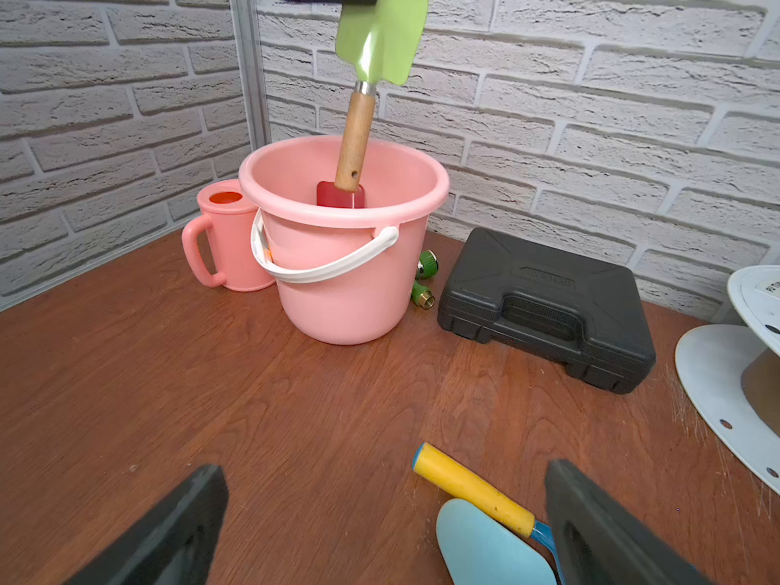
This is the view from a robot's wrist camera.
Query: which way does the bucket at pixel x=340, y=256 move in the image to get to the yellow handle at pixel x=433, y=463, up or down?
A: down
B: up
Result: A
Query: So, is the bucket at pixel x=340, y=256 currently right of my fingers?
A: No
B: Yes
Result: A
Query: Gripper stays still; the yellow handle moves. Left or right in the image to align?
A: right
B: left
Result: B
